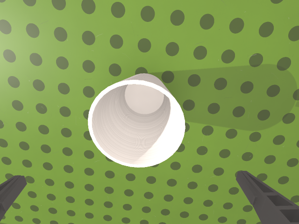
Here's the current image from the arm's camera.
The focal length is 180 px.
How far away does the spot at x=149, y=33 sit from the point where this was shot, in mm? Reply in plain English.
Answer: The spot at x=149, y=33 has a depth from the camera of 198 mm.
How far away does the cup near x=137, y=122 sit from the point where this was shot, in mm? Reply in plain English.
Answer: The cup near x=137, y=122 has a depth from the camera of 212 mm.
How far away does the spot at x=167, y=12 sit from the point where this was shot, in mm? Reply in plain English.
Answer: The spot at x=167, y=12 has a depth from the camera of 190 mm.
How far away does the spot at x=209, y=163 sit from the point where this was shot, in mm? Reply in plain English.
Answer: The spot at x=209, y=163 has a depth from the camera of 258 mm.
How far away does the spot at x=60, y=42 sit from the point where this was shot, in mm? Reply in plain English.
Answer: The spot at x=60, y=42 has a depth from the camera of 206 mm.
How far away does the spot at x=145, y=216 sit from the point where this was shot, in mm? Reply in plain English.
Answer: The spot at x=145, y=216 has a depth from the camera of 303 mm.
